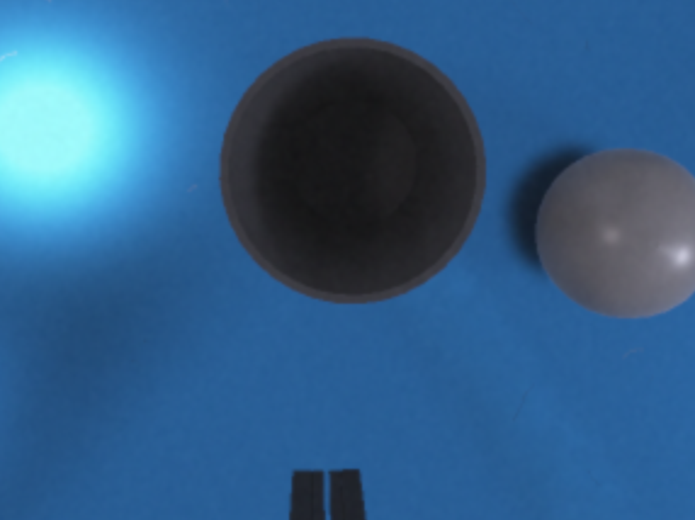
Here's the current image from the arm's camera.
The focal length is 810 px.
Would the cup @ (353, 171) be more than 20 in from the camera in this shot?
no
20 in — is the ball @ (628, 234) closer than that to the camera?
yes
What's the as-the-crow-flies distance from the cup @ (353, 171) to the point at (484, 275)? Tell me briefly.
About 2.9 in apart.
